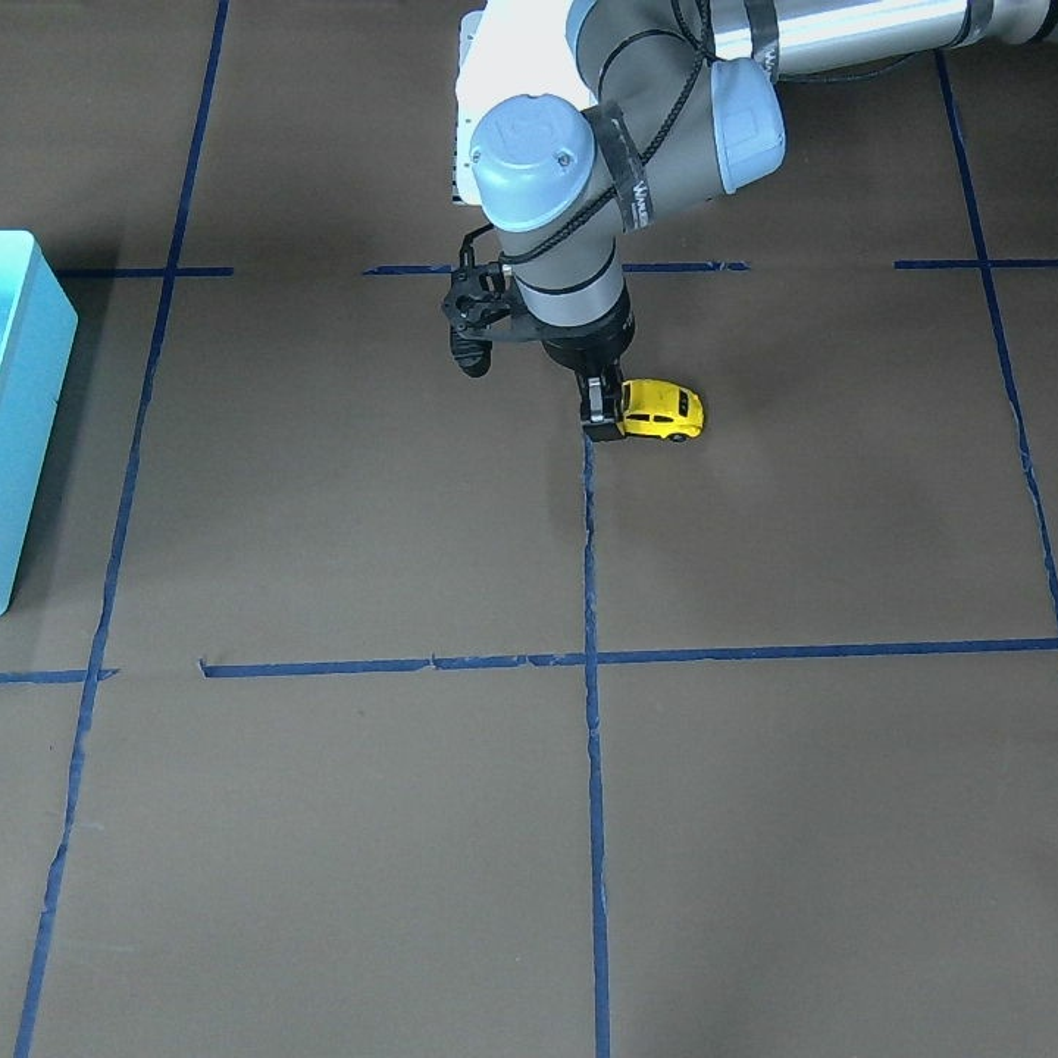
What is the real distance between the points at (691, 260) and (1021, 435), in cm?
36.0
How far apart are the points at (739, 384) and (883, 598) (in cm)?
24.3
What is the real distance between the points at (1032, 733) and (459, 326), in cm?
55.4
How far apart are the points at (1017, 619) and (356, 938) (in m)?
0.585
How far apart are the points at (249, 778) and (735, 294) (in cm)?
61.1
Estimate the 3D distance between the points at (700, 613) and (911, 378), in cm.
31.5
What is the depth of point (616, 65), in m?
0.675
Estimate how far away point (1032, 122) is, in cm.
110.1
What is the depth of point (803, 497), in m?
0.903
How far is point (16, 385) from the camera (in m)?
0.830
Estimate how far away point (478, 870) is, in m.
0.764
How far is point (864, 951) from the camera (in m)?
0.751
